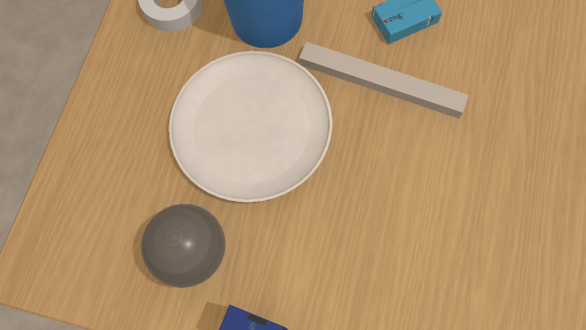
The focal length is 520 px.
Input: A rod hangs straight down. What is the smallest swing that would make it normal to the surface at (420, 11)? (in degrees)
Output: 0°
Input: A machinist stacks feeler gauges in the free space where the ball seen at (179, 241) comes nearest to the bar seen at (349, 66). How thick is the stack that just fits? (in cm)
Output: 17.1 cm
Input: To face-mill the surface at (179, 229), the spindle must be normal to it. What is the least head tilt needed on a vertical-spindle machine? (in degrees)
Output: 12°
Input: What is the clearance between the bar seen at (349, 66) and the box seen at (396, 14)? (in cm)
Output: 3.2 cm
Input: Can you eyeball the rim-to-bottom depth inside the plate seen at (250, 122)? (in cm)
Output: 1.0 cm
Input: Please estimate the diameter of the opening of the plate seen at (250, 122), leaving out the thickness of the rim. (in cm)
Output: 14.4 cm
